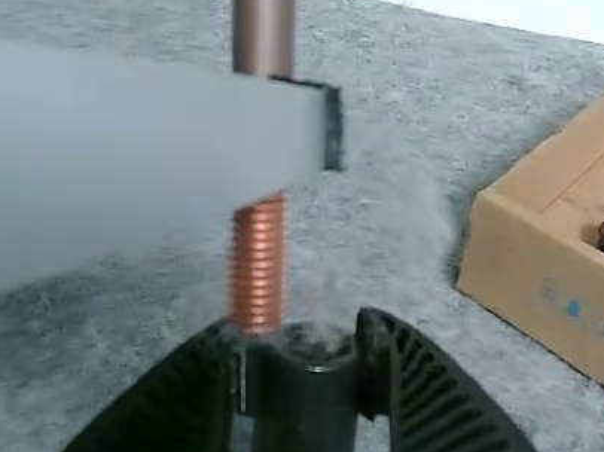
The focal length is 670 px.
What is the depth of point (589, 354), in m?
0.235
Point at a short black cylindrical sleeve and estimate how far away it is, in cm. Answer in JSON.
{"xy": [299, 449], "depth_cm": 11.1}
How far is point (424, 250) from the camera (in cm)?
29.1
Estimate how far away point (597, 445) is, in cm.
22.2
